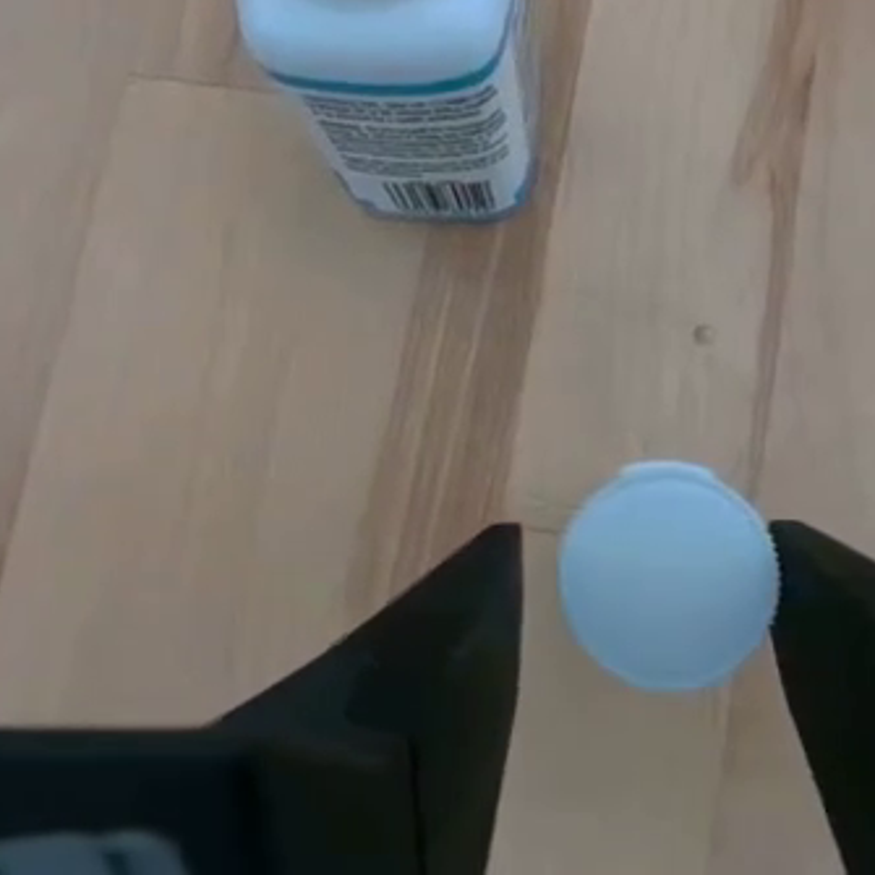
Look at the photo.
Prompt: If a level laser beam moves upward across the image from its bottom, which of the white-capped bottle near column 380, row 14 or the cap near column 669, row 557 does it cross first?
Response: the cap

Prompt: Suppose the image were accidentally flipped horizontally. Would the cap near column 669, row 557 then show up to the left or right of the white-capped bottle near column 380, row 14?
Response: left

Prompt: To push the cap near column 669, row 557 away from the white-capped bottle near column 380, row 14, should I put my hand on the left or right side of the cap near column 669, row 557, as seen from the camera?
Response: left

